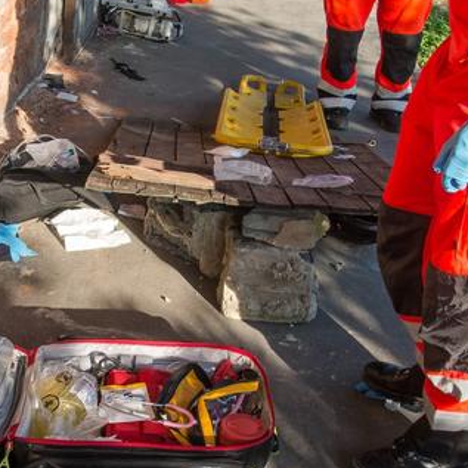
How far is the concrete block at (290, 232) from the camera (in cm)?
343.0
